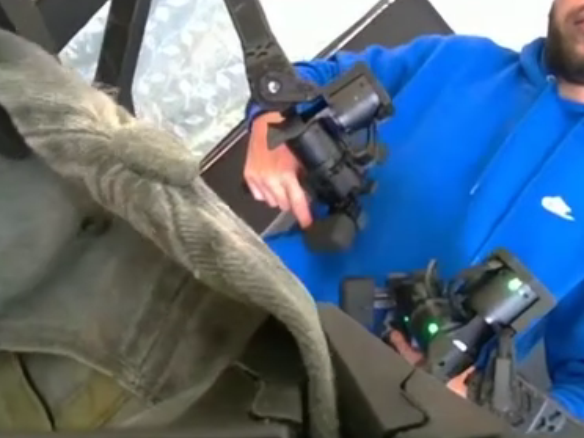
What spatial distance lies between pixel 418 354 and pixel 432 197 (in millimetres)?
266

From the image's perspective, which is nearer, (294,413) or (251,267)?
(294,413)

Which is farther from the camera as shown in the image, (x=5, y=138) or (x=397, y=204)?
(x=397, y=204)

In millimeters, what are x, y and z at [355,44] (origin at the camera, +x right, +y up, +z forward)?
(252, 696, 2077)

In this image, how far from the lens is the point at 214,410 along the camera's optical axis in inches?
2.41

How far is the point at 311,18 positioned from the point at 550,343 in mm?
1830

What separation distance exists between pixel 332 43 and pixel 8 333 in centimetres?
215.0

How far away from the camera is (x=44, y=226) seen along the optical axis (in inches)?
5.58

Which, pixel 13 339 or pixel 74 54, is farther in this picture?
pixel 74 54

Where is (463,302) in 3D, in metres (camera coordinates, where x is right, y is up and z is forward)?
(0.174, -0.085, 0.521)

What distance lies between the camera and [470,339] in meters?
0.504

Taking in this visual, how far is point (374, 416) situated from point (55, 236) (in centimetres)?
11.2

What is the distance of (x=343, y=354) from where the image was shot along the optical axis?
0.080 metres

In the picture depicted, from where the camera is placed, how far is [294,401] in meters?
0.064

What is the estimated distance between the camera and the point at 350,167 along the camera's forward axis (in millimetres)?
684

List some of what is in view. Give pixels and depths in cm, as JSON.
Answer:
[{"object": "blue hoodie", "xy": [581, 190], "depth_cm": 69.7}]

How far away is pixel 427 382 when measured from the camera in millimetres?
71

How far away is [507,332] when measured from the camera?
1.632 feet
